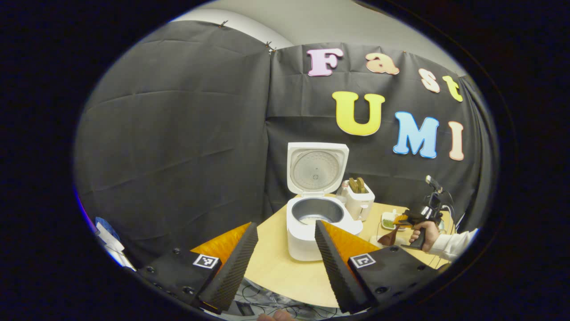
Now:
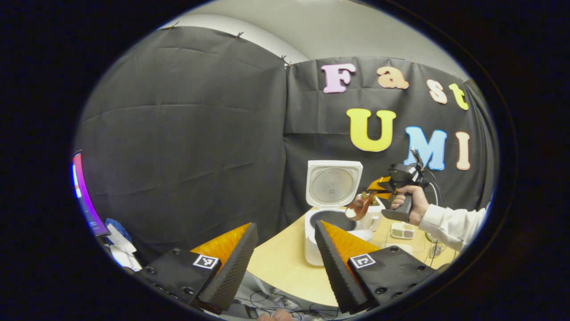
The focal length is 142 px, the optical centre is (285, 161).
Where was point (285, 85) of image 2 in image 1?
[268, 70]
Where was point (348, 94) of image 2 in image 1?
[334, 77]
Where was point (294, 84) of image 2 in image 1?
[278, 68]
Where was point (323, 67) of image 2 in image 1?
[309, 52]
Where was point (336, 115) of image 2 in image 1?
[322, 98]
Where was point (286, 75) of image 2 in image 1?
[270, 60]
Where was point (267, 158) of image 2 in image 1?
[248, 144]
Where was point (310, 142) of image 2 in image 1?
[294, 126]
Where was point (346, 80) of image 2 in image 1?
[333, 64]
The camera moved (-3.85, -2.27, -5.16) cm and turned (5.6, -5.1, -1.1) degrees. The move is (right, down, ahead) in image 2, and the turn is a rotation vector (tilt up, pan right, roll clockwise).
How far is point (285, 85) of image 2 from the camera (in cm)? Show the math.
In image 1: (268, 70)
Lens distortion: too large to triangulate
Estimated depth: about 116.0 cm
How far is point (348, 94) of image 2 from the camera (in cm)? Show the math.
In image 1: (334, 77)
Lens distortion: too large to triangulate
Estimated depth: about 90.0 cm
